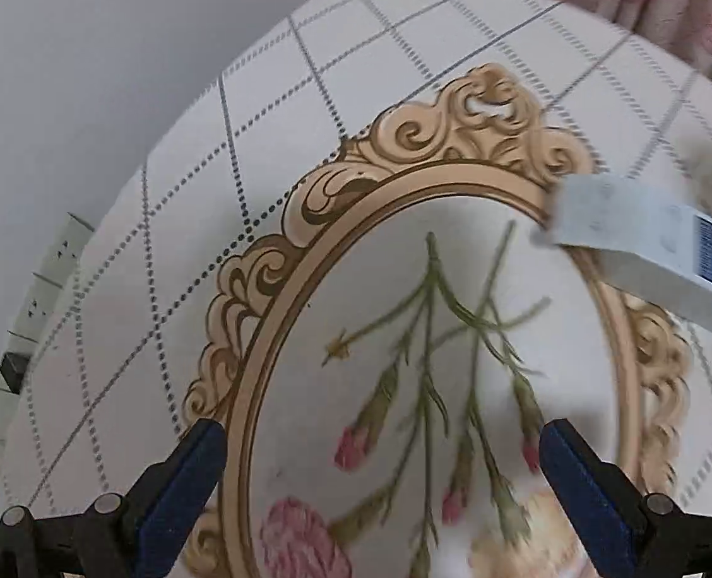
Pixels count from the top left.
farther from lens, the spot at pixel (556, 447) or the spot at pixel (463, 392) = spot at pixel (463, 392)
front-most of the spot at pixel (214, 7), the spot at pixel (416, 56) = spot at pixel (416, 56)
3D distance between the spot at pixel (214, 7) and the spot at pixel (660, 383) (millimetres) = 592
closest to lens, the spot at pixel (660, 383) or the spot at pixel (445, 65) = spot at pixel (660, 383)
